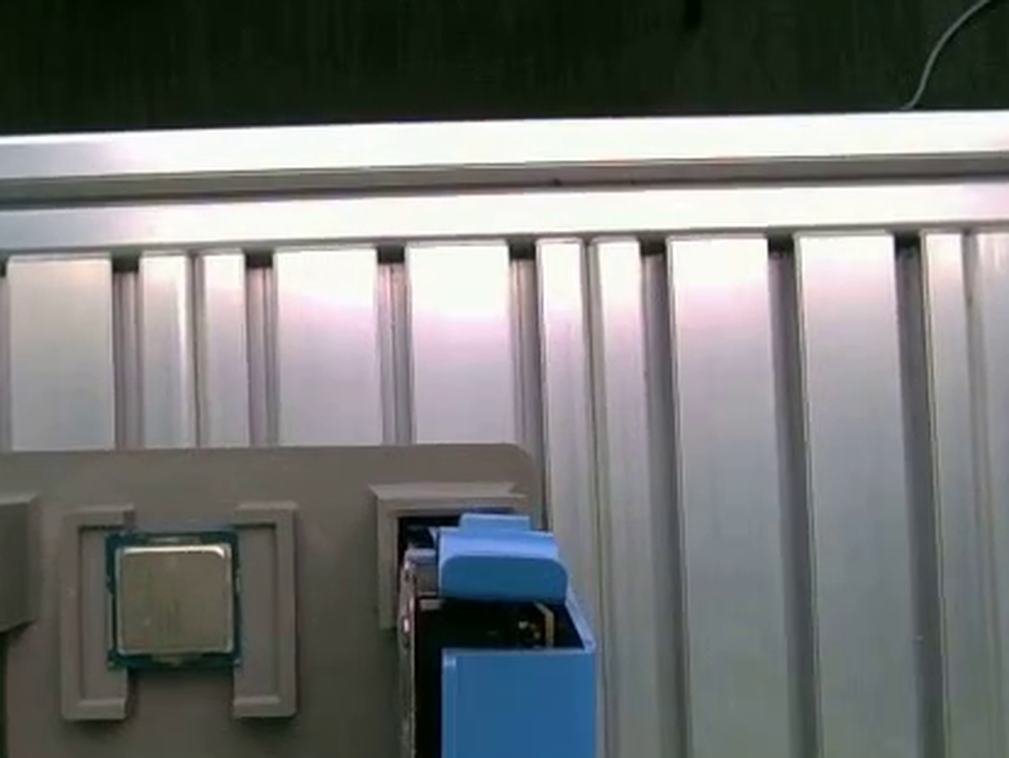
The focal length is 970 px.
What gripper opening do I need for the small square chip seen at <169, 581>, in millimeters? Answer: To grasp the small square chip seen at <169, 581>, the gripper must open about 34 mm.
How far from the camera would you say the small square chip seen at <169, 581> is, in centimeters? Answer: In camera coordinates, the small square chip seen at <169, 581> has a depth of 26.3 cm.
